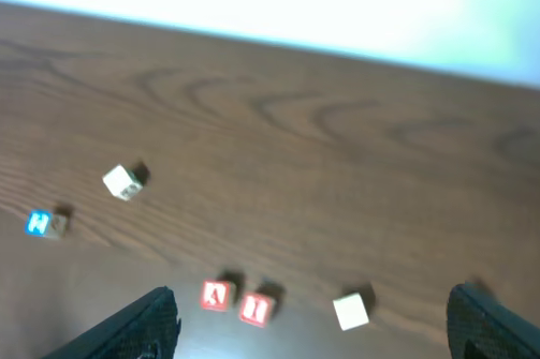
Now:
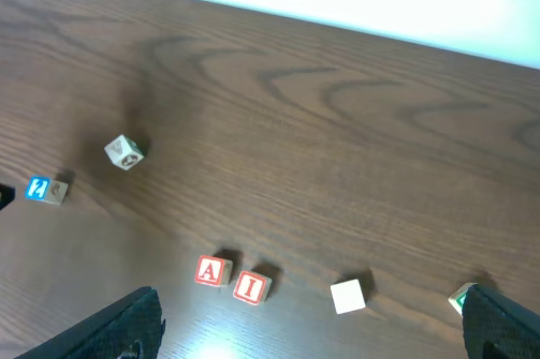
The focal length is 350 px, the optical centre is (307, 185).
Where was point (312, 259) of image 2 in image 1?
[314, 278]
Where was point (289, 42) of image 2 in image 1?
[279, 70]
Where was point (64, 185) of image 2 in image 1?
[64, 219]
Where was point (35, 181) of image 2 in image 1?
[35, 217]
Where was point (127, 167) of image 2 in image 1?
[126, 198]
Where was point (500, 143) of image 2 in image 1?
[485, 155]
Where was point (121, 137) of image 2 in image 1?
[119, 168]
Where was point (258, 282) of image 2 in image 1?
[262, 303]
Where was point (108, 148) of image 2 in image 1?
[107, 180]
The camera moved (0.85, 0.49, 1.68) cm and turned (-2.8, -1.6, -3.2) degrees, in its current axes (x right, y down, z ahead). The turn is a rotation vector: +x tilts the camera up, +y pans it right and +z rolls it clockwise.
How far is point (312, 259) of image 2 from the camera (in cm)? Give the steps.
Match in image 1: (314, 278)
Lens distortion: small
With the camera's turn undone = (314, 278) rotated by (2.8, 1.6, 3.2) degrees = (319, 260)
Shift in x = 319 - 312 = 7 px, too small to triangulate
Depth by eye: about 41.3 cm
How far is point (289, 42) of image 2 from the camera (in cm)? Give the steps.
Match in image 1: (279, 70)
Lens distortion: small
With the camera's turn undone = (279, 70) rotated by (2.8, 1.6, 3.2) degrees = (295, 50)
Shift in y = 50 - 42 = 8 px, too small to triangulate
Depth by eye: about 49.5 cm
